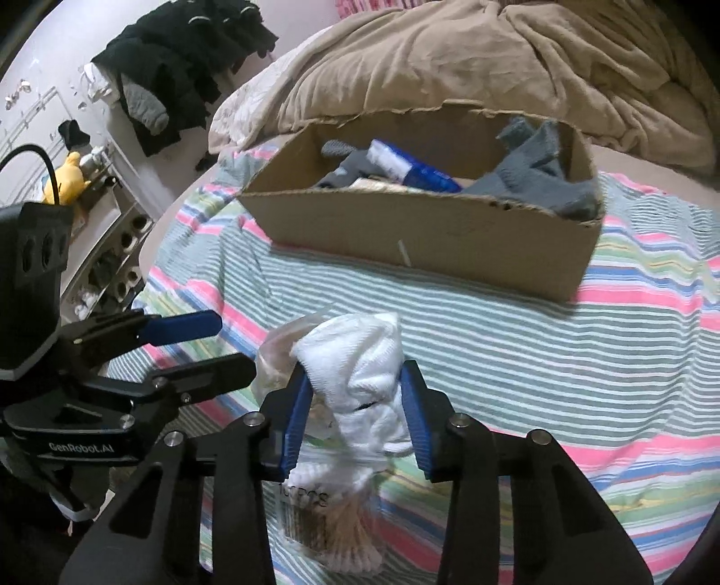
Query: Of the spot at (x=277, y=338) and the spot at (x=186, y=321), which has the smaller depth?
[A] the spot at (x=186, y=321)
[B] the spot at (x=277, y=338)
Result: B
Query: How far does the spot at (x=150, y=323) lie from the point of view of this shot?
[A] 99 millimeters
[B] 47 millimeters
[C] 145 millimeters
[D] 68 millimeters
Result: C
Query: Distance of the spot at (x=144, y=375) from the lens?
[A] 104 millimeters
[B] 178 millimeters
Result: B
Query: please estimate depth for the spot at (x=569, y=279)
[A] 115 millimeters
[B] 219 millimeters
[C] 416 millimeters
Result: A
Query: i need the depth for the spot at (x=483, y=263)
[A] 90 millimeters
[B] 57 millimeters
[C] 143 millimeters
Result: C
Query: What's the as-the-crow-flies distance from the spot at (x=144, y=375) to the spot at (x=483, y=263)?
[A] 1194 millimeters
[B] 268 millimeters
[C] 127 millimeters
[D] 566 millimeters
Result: B
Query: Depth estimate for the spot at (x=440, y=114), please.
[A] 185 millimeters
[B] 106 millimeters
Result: A
